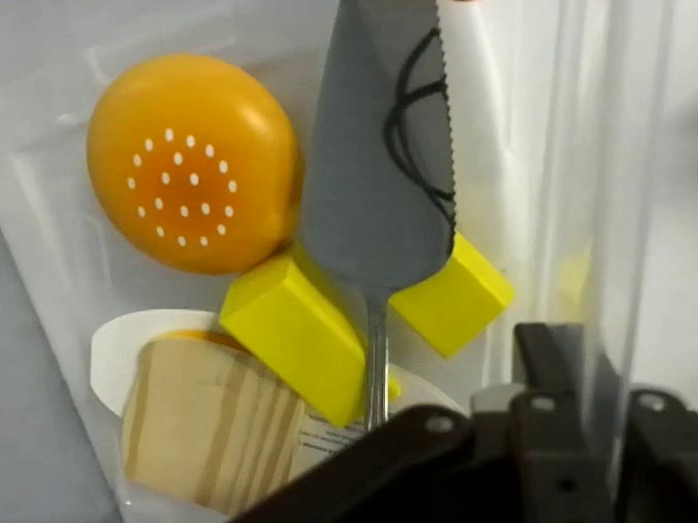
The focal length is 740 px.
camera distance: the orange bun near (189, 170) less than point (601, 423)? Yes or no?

no

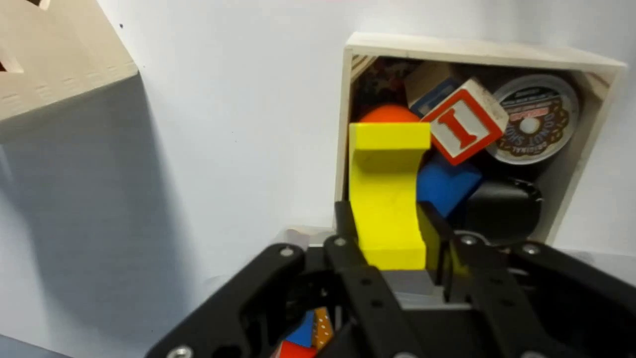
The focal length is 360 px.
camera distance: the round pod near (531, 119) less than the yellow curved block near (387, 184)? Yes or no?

no

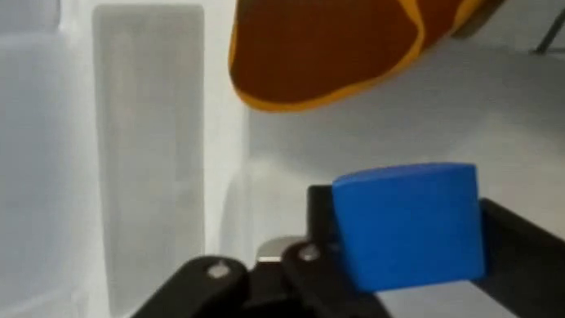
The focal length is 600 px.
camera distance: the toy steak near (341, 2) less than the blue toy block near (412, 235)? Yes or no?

no

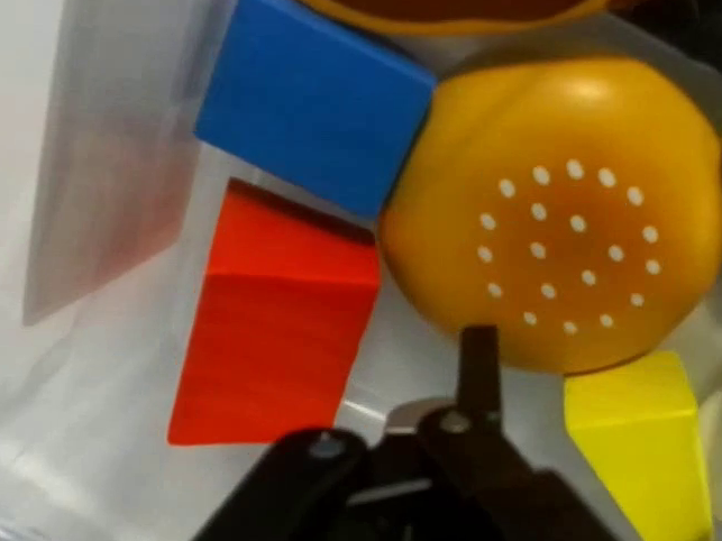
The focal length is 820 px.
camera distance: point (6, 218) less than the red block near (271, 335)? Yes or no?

no

